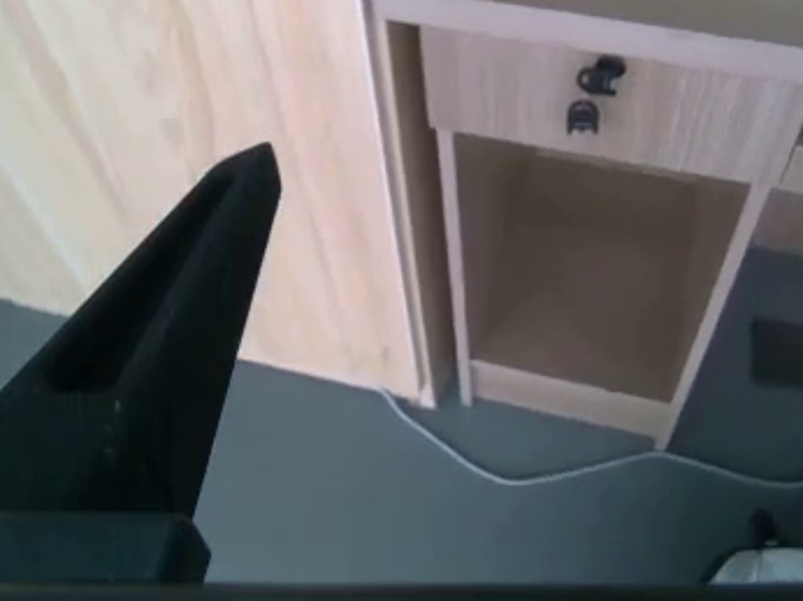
Range to the keyed drawer at 692,121? (in centimeters)

Depth: 56.0 centimeters.

Give an estimate of the overall length of the keyed drawer at 692,121. (in centimeters)

Roughly 27.8 centimeters at its longest.

